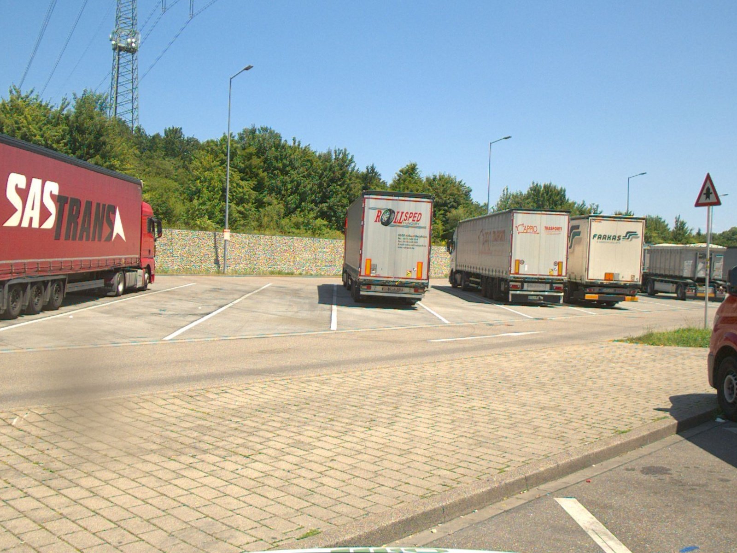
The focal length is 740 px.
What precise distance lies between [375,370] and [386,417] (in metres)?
2.79

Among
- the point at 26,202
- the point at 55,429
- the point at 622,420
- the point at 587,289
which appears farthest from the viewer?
the point at 587,289

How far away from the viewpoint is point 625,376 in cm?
1045

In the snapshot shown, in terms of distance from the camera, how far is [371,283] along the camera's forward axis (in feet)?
87.7

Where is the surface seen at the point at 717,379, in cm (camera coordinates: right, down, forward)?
(405, 114, 874)

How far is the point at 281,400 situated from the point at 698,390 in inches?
212

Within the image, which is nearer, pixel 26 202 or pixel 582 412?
pixel 582 412

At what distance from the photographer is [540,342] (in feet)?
52.4

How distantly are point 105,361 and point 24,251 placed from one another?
760cm

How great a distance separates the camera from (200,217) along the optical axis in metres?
50.4

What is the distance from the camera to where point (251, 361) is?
12.0m

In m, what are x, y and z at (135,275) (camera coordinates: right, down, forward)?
(-8.70, -0.03, 27.55)

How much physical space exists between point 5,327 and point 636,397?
43.2 feet

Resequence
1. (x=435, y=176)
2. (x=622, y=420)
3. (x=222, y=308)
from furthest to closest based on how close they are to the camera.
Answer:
1. (x=435, y=176)
2. (x=222, y=308)
3. (x=622, y=420)

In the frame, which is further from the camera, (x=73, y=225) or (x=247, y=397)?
(x=73, y=225)

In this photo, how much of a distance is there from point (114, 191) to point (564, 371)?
1816cm

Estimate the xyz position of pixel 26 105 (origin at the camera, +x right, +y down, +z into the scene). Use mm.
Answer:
(-19764, -9393, 42459)

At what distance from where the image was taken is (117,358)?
11946 mm

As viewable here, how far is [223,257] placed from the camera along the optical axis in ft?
159

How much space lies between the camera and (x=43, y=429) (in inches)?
241

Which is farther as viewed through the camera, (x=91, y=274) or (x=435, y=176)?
(x=435, y=176)

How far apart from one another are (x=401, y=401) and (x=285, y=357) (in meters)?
4.80

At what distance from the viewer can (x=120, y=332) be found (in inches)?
642
